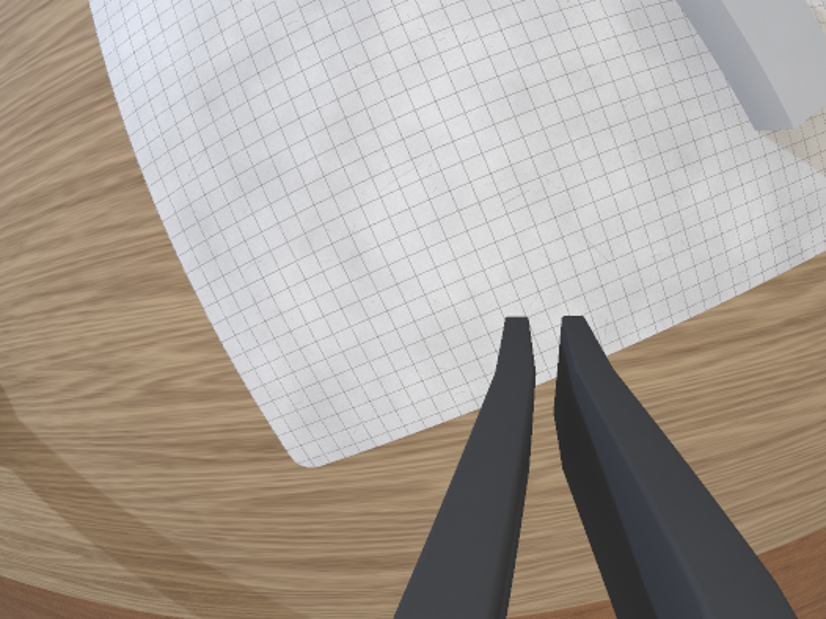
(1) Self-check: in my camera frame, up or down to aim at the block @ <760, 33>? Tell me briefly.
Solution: Direction: up.
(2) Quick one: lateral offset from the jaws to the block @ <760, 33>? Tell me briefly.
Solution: Probably 10 centimetres to the right.
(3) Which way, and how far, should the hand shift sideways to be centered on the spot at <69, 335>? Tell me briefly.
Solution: For the spot at <69, 335>: 23 centimetres to the left.
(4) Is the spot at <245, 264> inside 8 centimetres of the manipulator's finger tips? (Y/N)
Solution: N.
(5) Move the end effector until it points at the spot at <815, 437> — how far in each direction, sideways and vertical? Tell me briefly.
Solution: 19 centimetres to the right and 13 centimetres down to line up with the spot at <815, 437>.
